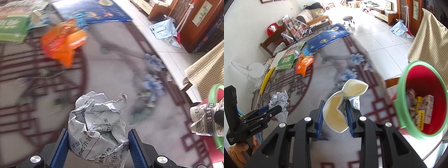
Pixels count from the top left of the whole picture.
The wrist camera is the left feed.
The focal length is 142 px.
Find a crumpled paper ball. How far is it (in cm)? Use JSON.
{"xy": [98, 124], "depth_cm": 11.0}
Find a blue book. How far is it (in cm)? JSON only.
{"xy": [92, 11], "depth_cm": 43.2}
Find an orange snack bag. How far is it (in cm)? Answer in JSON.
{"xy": [63, 43], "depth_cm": 28.3}
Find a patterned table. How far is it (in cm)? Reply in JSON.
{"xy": [6, 85], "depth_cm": 24.1}
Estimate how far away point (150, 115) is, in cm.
28.1
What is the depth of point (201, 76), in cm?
60.2
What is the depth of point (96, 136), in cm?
9.8
